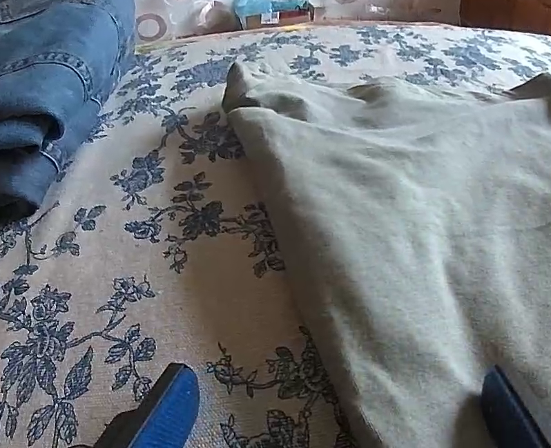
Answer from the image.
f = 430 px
Q1. How far away does the spot at pixel x=536, y=306 sit from the point where this was shot? Use a full sentence.
A1. The camera depth at the spot at pixel x=536, y=306 is 123 millimeters.

Q2. What's the depth of the spot at pixel x=171, y=308 in this frame? Use a full sentence.
A2. The range from the camera to the spot at pixel x=171, y=308 is 145 millimeters.

Q3. Would you say the spot at pixel x=338, y=307 is behind the spot at pixel x=474, y=188, depth-wise, from the camera's view?
A3. No

Q4. Find the distance between the spot at pixel x=93, y=199 and the camera. Use a full sentence.
A4. The spot at pixel x=93, y=199 appears at a camera distance of 201 millimeters.

